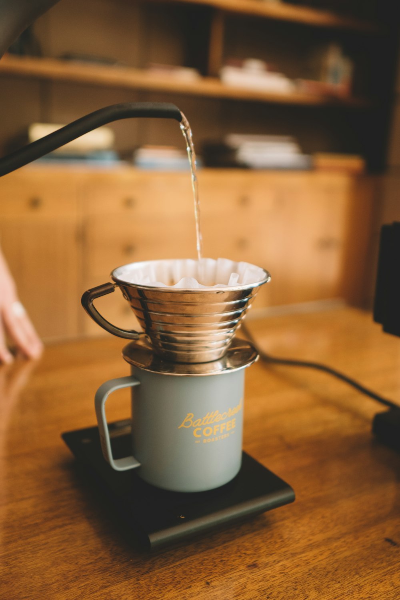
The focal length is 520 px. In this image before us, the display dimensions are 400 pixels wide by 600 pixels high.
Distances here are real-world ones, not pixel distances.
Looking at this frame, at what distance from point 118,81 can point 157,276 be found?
6.11ft

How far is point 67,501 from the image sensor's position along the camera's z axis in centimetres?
48

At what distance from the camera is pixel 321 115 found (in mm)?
2994

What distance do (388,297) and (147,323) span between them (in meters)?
0.34

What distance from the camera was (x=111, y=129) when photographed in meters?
2.41

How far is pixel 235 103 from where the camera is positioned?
2744mm

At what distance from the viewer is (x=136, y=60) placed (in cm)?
247

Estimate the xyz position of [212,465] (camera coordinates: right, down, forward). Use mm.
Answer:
(11, 146, 454)

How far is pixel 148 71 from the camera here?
7.34 feet

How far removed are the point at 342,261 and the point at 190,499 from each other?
2.57 m

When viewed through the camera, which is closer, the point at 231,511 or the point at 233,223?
the point at 231,511

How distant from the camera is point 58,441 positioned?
0.58m

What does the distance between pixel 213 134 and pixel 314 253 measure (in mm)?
825

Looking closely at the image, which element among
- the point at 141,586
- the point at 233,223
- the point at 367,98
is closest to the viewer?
the point at 141,586

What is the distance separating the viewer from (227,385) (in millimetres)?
451

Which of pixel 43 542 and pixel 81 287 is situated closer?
pixel 43 542

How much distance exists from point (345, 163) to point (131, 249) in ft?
4.18

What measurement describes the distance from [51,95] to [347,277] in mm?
1785

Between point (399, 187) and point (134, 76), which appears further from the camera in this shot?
point (399, 187)

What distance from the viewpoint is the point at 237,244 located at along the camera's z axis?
2.43 meters

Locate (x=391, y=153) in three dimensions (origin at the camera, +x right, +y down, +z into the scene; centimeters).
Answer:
(112, -86, 302)

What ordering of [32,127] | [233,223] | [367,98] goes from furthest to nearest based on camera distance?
1. [367,98]
2. [233,223]
3. [32,127]

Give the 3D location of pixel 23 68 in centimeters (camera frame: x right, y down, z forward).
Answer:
(-67, -88, 195)
